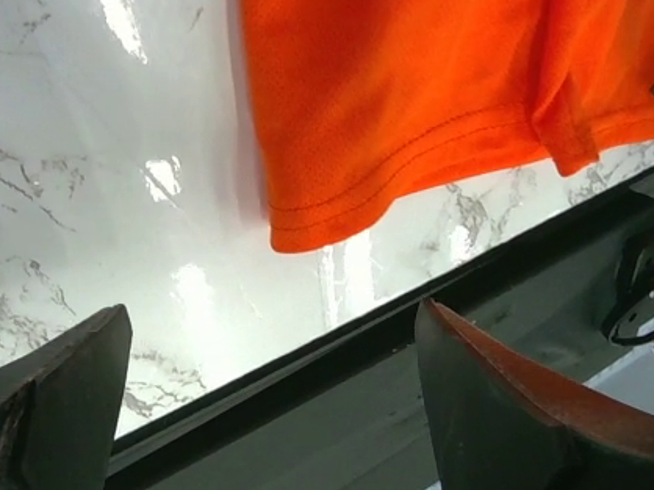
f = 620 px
Prompt: How far is the point at [283, 259] from the hem at pixel [426, 163], in cm? No need to be exact. Leave out the unit.
Response: 6

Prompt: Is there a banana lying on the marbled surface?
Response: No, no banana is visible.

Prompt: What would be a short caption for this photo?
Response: Orange fabric on a marbled surface

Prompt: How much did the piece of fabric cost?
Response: The photo doesn't show what the fabric cost, so I can't tell.

